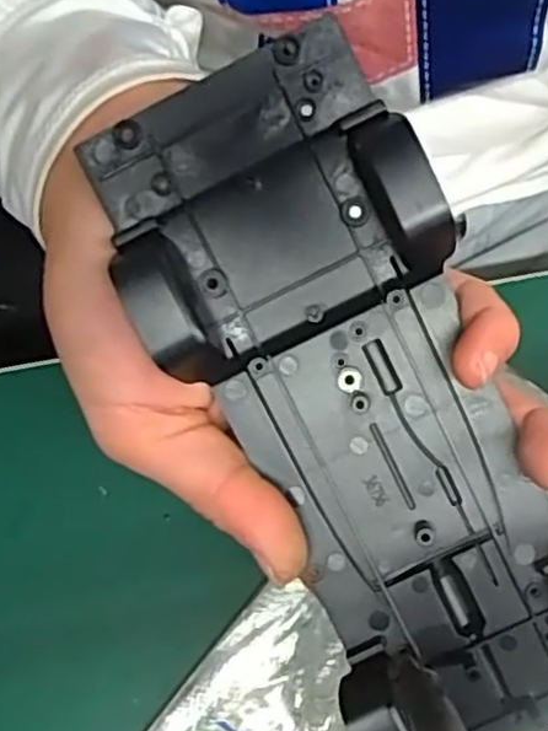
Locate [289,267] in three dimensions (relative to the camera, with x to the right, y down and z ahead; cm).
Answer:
(0.5, -2.4, 21.0)

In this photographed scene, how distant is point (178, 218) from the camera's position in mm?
212

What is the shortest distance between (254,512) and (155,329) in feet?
0.170

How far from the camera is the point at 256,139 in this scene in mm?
208

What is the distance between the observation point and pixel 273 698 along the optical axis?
10.40 inches

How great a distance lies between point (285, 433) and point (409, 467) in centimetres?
3.4

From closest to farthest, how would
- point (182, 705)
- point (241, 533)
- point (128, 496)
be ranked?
point (241, 533) < point (182, 705) < point (128, 496)

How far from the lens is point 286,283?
8.28 inches

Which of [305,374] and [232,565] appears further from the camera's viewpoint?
[232,565]

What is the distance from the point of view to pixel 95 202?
0.708 feet

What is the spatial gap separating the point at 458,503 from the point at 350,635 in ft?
0.155

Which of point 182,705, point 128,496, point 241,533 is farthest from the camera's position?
point 128,496

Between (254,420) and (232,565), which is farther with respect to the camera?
(232,565)

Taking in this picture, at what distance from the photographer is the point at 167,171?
0.696 feet

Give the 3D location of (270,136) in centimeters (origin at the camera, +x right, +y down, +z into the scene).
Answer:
(0.0, -5.5, 20.8)

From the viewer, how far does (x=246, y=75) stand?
207 mm

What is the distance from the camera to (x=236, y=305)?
0.694ft

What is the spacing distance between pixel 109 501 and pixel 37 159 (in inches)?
4.69

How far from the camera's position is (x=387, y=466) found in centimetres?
21.5

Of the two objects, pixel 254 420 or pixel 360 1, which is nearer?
pixel 254 420

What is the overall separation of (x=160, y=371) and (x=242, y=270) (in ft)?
0.107

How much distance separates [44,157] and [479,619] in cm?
17.3

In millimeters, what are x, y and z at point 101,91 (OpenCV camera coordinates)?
(-45, -72, 233)
